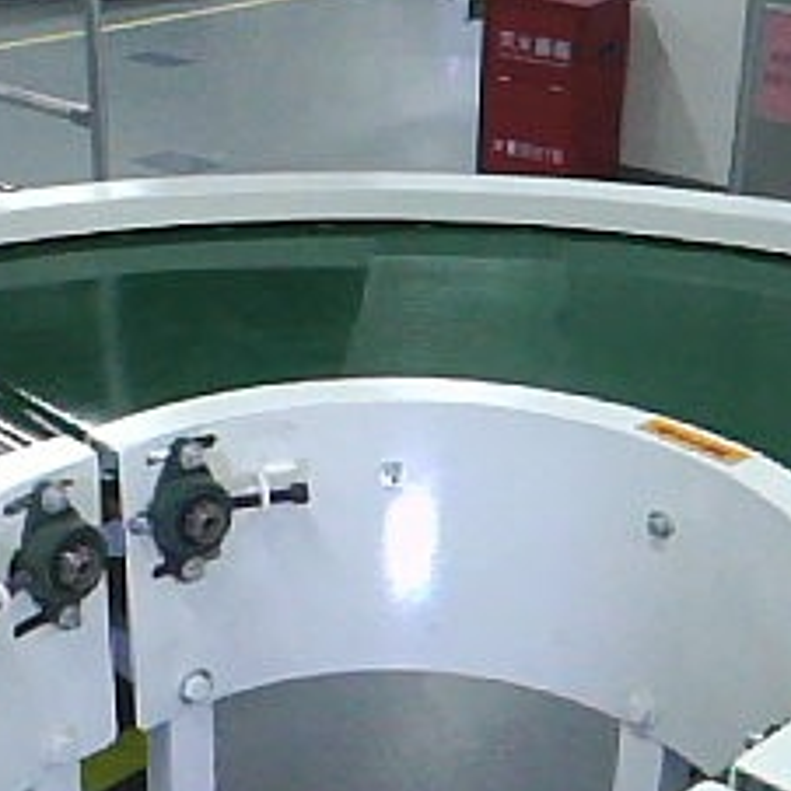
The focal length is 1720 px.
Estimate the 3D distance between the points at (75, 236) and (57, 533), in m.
0.615
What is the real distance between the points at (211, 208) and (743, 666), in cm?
80.0
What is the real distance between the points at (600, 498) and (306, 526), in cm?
21.6
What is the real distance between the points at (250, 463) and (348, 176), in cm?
58.3
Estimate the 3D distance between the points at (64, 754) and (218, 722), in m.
0.141
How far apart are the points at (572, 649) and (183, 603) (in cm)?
28.8
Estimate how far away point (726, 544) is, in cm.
113.5
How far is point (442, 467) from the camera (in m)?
1.251
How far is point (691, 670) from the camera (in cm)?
119.0
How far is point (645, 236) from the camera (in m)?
1.669
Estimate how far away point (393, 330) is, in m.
1.486
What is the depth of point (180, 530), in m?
1.188
